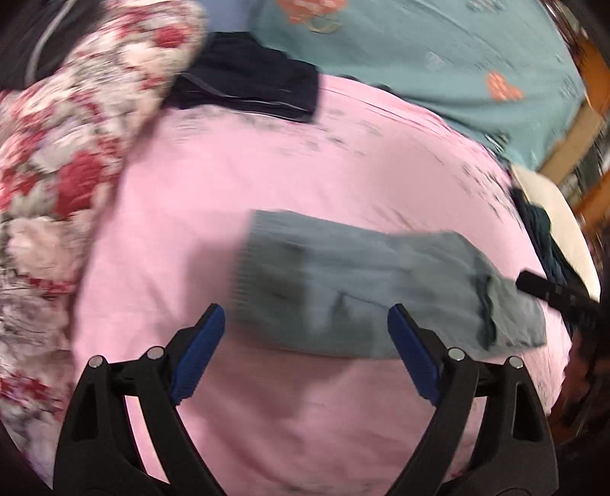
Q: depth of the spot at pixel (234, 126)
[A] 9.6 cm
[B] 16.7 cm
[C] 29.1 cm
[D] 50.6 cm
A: C
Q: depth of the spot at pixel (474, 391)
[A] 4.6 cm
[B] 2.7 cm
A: A
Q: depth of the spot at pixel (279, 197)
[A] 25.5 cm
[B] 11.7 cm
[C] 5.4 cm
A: A
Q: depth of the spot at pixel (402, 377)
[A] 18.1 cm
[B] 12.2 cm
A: A
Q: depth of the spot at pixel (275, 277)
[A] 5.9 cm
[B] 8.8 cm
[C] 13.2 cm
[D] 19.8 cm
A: D
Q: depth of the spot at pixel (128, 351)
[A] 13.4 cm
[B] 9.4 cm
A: A
